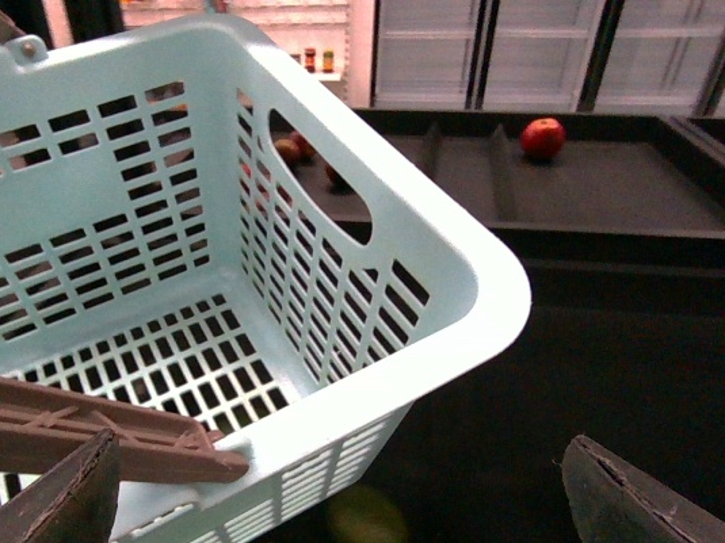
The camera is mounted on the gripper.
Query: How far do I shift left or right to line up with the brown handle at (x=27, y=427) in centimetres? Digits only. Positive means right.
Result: -6.2
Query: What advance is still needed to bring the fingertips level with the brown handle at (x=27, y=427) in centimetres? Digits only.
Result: 0.8
